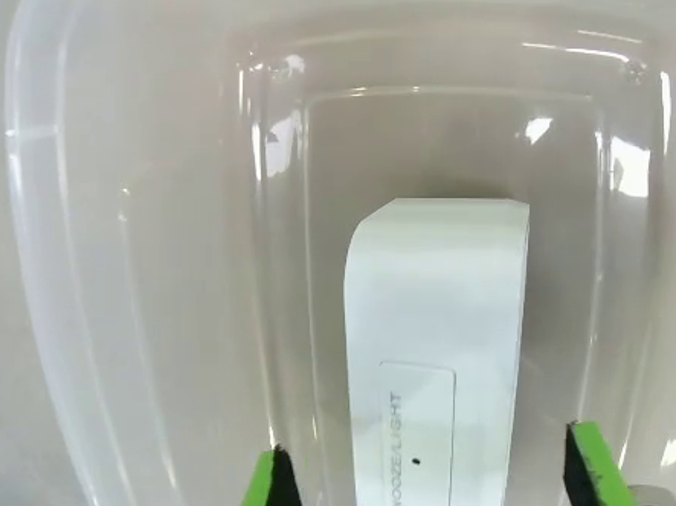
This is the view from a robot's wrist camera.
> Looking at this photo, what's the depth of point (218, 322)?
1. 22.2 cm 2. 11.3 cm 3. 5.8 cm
1.
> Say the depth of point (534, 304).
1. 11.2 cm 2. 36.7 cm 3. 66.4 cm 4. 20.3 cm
4.
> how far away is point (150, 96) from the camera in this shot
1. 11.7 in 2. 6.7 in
2.
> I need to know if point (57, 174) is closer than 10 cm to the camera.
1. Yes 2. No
2.
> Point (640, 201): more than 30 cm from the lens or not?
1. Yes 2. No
2.
